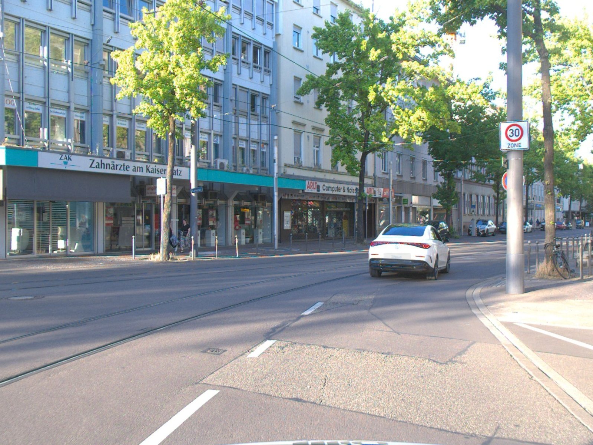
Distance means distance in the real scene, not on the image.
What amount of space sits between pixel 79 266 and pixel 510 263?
621 inches

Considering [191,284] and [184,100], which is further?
[184,100]

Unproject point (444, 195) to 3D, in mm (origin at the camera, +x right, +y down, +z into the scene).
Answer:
(13891, -2367, 55743)

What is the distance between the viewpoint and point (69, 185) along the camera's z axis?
926 inches

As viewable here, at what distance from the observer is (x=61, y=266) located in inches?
845

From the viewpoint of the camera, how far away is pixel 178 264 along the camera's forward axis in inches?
898

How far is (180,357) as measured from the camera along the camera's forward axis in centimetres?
677

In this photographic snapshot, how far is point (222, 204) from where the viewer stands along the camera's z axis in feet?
116

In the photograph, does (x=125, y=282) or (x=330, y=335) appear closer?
(x=330, y=335)

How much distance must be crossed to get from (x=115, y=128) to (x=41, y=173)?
655cm

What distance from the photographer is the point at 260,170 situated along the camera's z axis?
38.3m

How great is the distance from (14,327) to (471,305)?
25.8ft

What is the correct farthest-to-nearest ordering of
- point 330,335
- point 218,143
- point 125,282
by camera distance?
point 218,143 > point 125,282 > point 330,335

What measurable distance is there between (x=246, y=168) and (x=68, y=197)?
13.3 m

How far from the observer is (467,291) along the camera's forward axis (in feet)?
44.6

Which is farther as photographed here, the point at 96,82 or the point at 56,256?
the point at 96,82

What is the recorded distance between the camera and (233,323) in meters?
9.02

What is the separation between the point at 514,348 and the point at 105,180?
2076 cm

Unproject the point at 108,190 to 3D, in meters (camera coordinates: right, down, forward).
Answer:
(-7.83, -1.28, 25.12)

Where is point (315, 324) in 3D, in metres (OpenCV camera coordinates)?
(0.29, 1.47, 9.09)

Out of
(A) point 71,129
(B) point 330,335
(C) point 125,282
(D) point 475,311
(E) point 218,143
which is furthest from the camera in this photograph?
(E) point 218,143

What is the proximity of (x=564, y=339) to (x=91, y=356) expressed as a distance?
6035mm

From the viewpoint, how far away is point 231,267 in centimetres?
2038
